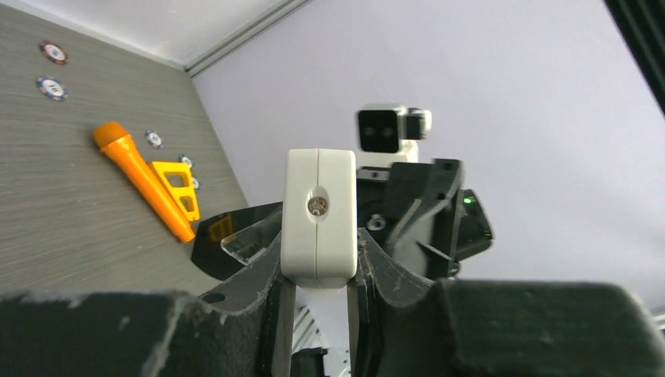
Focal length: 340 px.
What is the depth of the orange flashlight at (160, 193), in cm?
54.6
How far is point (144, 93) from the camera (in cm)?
70.4
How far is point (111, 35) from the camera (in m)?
0.69
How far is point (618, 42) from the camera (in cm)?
70.3
